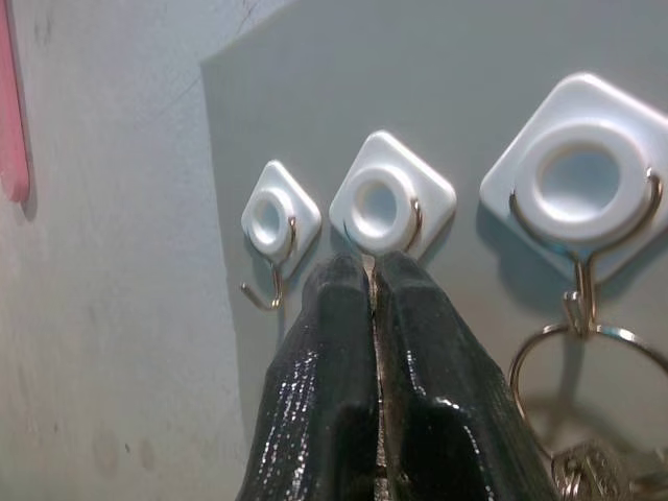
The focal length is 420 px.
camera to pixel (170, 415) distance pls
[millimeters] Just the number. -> 323
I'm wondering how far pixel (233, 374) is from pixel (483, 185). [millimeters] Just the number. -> 190
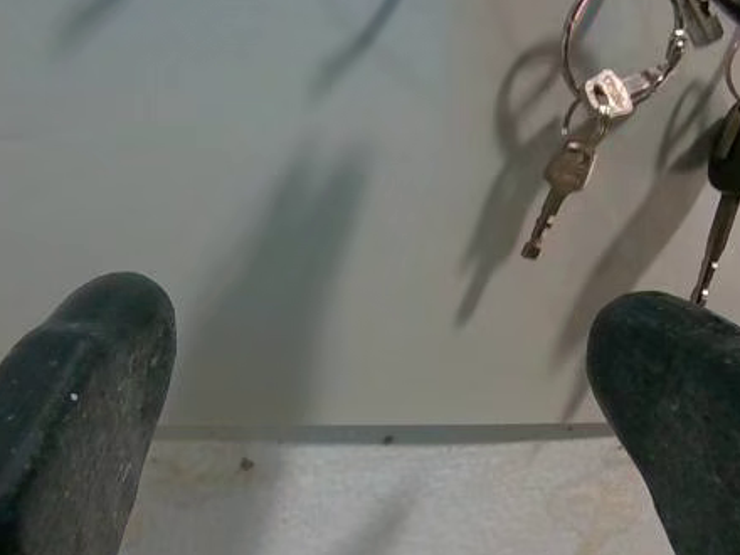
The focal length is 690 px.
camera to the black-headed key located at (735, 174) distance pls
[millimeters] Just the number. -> 238
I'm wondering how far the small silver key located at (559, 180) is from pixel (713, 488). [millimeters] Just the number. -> 156
